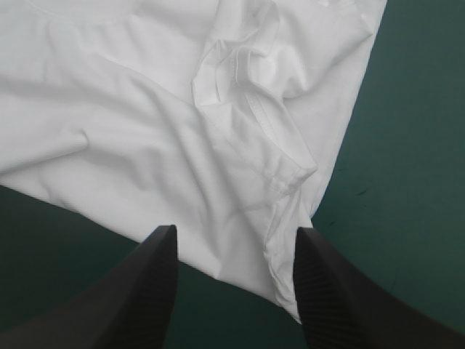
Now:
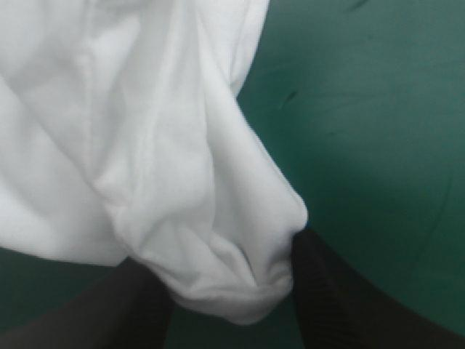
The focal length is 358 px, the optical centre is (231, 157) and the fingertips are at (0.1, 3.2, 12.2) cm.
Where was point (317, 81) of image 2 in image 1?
[342, 219]
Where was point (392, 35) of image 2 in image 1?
[373, 206]
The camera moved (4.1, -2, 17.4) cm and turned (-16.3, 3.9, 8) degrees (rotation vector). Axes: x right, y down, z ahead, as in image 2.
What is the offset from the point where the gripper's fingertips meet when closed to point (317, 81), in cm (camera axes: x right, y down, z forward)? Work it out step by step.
In image 1: (342, 219)
Lens distortion: small
Without the rotation = (342, 219) rotated by (16.3, -3.9, -8) degrees = (316, 102)
Parallax in y = 102 - 81 = 21 px
Pixels from centre = 102 - 157 = -55 px
Depth = (focal length * move down - pixels from centre * move ahead) / parallax = (358 * (-2) - (-55) * 17.4) / 21 = (-716 - (-957)) / 21 = 241 / 21 = 11.5 cm
Right of the camera = (x - centre x) * depth / focal length = (317 - 231) * 11.5 / 358 = 2.8 cm
Down from the camera = (y - centre y) * depth / focal length = (81 - 157) * 11.5 / 358 = -2.4 cm
Offset = (right, down, depth) - fingertips = (2.8, -2.4, 11.5) - (0.1, 3.2, 12.2) = (2.7, -5.6, -0.7) cm
Would the fingertips close on that exact spot? no
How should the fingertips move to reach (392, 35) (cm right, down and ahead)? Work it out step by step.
In image 1: (373, 206)
Lens distortion: small
Without the rotation = (373, 206) rotated by (16.3, -3.9, -8) degrees = (345, 85)
Parallax in y = 85 - 35 = 50 px
Pixels from centre = 85 - 157 = -72 px
Depth = (focal length * move down - pixels from centre * move ahead) / parallax = (358 * (-2) - (-72) * 17.4) / 50 = (-716 - (-1252.8)) / 50 = 536.8 / 50 = 10.7 cm
Right of the camera = (x - centre x) * depth / focal length = (392 - 231) * 10.7 / 358 = 4.8 cm
Down from the camera = (y - centre y) * depth / focal length = (35 - 157) * 10.7 / 358 = -3.6 cm
Offset = (right, down, depth) - fingertips = (4.8, -3.6, 10.7) - (0.1, 3.2, 12.2) = (4.7, -6.8, -1.5) cm
Would the fingertips close on that exact spot? no
